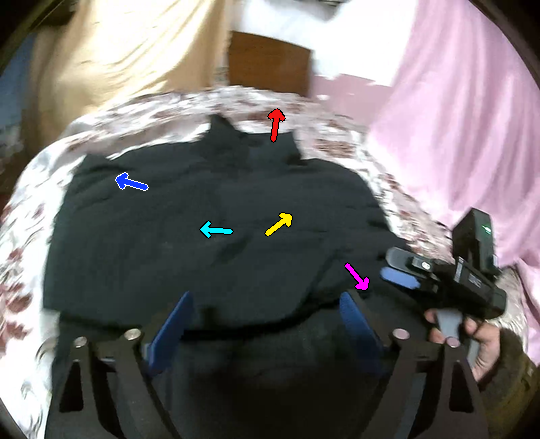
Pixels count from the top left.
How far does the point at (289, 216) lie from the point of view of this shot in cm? 30.7 cm, roughly.
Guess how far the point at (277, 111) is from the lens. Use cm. Approximately 81.1 cm.
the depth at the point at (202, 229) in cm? Close to 24.5 cm.
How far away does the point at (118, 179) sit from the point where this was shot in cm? Approximately 25.2 cm.
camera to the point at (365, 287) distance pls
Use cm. I'd say 23.7 cm.
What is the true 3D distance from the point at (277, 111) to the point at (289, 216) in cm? About 72.5 cm, straight-line.
